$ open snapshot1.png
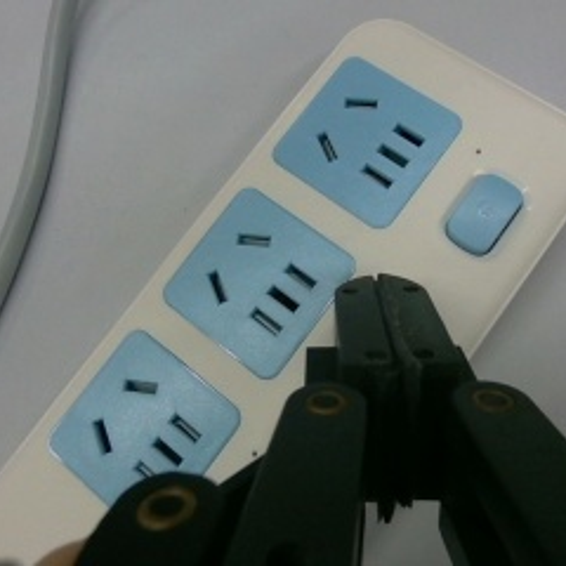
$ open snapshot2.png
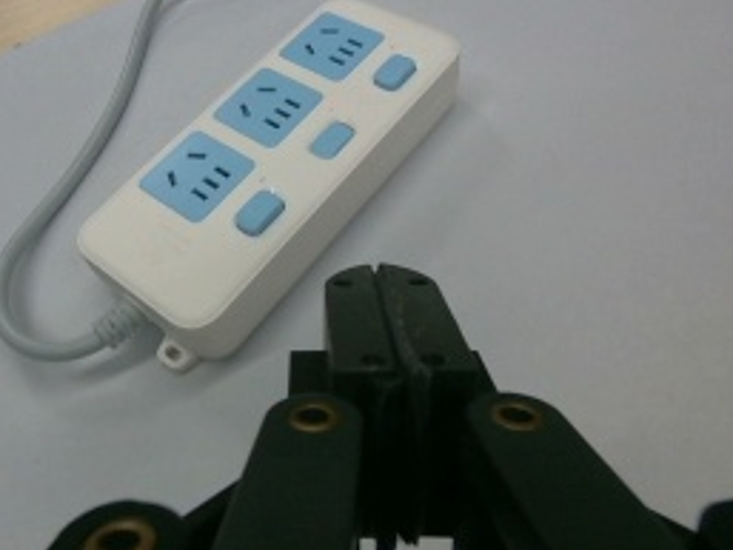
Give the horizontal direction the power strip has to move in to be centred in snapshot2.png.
Right.
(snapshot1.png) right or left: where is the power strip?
Right.
